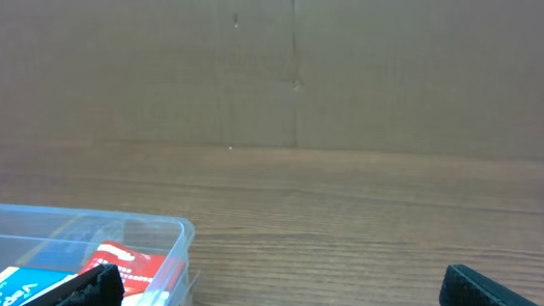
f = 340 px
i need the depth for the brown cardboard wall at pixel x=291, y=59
57.8 cm
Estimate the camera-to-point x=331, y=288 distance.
33.0 cm
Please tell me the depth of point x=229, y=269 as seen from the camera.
36.2 cm
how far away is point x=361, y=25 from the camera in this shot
53.2 cm
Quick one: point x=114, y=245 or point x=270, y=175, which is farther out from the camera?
Point x=270, y=175
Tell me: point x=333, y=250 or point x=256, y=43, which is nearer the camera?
Point x=333, y=250
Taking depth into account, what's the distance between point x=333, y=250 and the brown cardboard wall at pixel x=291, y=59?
33.6 cm
